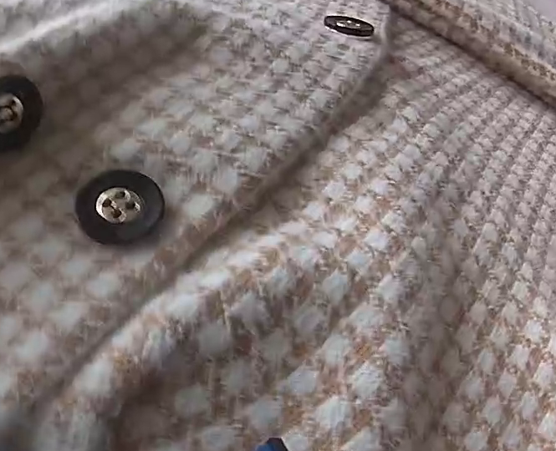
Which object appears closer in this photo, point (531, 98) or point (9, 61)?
point (9, 61)

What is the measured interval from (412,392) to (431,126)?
0.492ft

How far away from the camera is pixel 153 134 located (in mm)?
177

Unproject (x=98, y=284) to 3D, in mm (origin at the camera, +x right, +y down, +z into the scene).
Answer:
(-49, 16, 134)

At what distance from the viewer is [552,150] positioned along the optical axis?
284mm

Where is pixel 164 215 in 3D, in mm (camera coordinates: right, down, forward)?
(-34, -3, 154)

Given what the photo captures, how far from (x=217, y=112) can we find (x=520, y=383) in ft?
0.50

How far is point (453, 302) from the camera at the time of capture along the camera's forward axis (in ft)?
0.57

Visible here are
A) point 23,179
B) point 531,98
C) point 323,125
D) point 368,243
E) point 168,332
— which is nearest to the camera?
point 168,332

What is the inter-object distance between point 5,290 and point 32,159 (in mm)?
49

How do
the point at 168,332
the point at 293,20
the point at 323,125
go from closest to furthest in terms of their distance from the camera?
the point at 168,332 < the point at 323,125 < the point at 293,20

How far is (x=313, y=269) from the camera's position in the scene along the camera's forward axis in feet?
0.51

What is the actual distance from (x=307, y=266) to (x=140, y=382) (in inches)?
2.44

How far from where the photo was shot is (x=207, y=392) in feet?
0.42

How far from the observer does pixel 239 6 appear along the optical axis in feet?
0.82

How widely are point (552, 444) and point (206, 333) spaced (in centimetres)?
13.5

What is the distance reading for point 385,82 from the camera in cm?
25.7

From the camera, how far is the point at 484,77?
32.4cm

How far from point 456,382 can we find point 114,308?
110 mm

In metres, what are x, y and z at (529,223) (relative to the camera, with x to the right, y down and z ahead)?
(0.124, -0.007, 0.230)

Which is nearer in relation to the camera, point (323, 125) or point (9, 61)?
point (9, 61)

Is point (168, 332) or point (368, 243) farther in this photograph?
point (368, 243)

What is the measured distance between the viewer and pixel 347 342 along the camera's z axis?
0.15 m
